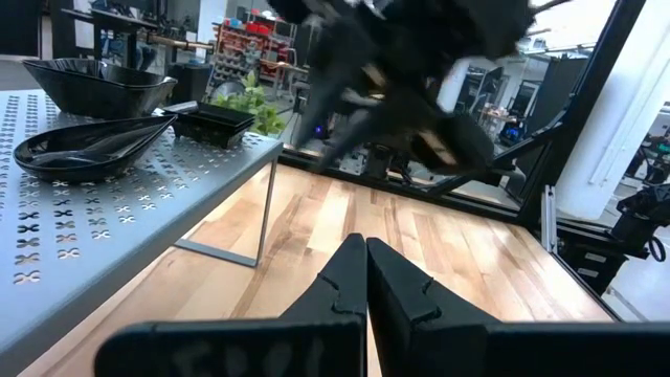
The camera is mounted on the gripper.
Q: Is the distance from the camera to the spot at column 111, row 220 greater than the distance to the spot at column 329, row 74? Answer yes or no.
A: no
Q: Need depth of the spot at column 431, row 102 from the camera.
A: The depth is 217 mm.
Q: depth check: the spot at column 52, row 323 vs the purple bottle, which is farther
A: I can't spot any purple bottle.
Q: Locate the teardrop and estimate the distance from the camera (millimeters).
A: column 89, row 148, 193 mm
